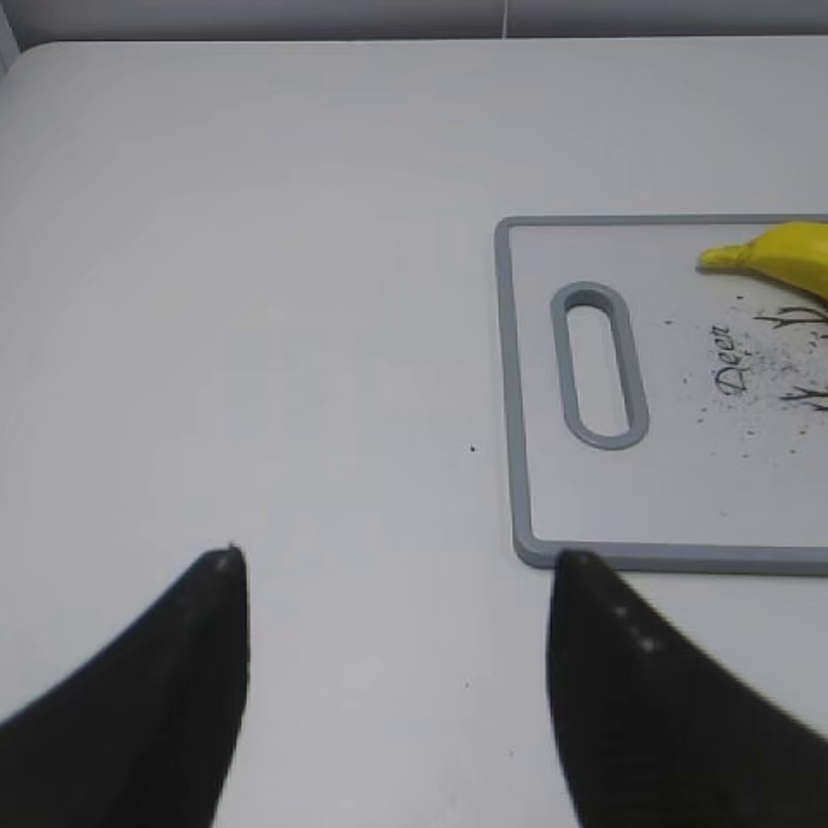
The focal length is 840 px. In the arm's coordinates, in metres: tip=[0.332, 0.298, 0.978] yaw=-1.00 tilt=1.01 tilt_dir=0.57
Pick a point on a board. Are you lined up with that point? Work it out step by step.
Board: at (725, 554)
Spot straight below the gripper: below the picture
Error right in the picture ≈ 0.144 m
Error up in the picture ≈ 0.119 m
Picture right, in the arm's axes = (cos(yaw), sin(yaw)) = (cos(-1.00), sin(-1.00)) = (0.540, -0.841)
Picture up, in the arm's axes = (-sin(yaw), cos(yaw)) = (0.841, 0.540)
Move = error right × picture right + error up × picture up = 0.144 × (0.540, -0.841) + 0.119 × (0.841, 0.540) = (0.178, -0.057) m
Goal = tip + move = (0.332, 0.298) + (0.178, -0.057) = (0.510, 0.241) m
Distance to move = √(0.178² + (-0.057)²) = 0.187 m
Lined up (within 0.02 m)? 0.187 ≥ 0.02, so no
